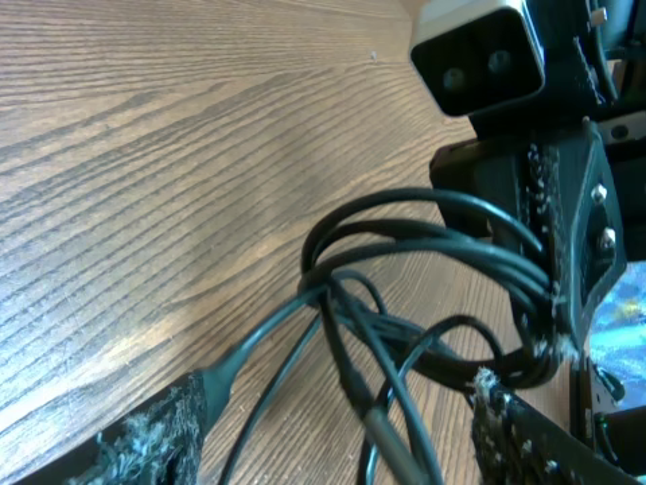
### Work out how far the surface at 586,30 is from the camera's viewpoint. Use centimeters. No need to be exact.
15 cm

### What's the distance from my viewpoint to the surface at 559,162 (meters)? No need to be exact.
0.16 m

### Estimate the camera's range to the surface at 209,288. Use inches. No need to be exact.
10 in

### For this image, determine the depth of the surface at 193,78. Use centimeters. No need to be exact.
32 cm

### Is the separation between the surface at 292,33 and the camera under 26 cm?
no

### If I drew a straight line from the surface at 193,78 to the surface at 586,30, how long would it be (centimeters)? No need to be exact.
26 cm

